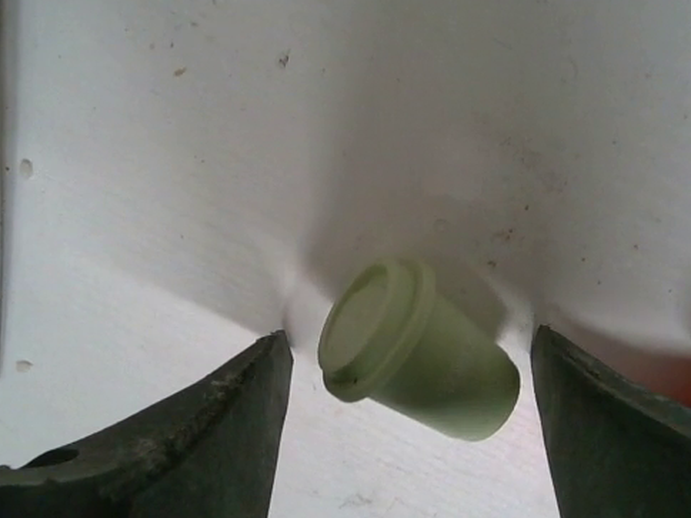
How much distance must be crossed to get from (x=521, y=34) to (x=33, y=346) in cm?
15.6

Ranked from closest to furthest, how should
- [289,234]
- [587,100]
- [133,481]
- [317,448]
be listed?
[133,481]
[587,100]
[289,234]
[317,448]

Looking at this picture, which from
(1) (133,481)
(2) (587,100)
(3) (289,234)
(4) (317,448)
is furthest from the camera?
(4) (317,448)

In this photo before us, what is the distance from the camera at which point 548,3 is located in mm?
114

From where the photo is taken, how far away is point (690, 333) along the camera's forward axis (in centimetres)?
13.7

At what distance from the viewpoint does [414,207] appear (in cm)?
13.5

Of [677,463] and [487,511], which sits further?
[487,511]

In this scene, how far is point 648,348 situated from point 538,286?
0.113 ft

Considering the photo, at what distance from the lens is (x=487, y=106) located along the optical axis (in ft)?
0.405

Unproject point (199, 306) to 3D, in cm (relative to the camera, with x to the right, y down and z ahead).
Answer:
(-4.0, 1.3, 15.4)

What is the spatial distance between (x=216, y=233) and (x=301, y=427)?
63 millimetres

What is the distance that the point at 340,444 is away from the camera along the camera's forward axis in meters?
0.166

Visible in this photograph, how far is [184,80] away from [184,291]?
0.181 feet

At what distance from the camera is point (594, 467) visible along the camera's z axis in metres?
0.100

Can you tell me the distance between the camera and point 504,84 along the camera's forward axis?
121mm

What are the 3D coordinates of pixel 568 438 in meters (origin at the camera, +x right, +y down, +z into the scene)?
(0.046, 0.037, 0.113)

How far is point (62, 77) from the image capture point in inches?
5.32

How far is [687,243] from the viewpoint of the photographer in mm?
129

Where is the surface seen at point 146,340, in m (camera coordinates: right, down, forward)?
(-0.056, 0.023, 0.161)

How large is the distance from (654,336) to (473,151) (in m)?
0.068

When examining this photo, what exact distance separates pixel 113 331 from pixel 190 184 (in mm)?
52

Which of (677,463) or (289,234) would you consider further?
(289,234)

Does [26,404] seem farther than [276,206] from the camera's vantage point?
Yes
